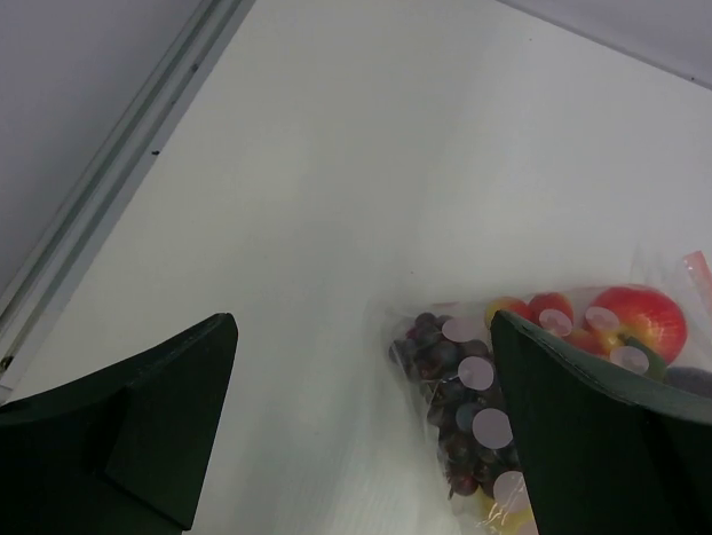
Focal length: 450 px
Query: What's the z-distance of pixel (84,181) from the camera? No need to be exact.
Result: Its depth is about 42 centimeters.
Query: How far does pixel (235,270) sit from pixel (107,95)? No need to be exact.
Result: Close to 22 centimeters.
Query: distance between pixel (30,221) and pixel (458,236)? No need to be exact.
Result: Straight line: 40 centimeters.
Query: I'm checking: pixel (107,95) further than 74 centimeters from the camera? Return a boolean.
Result: False
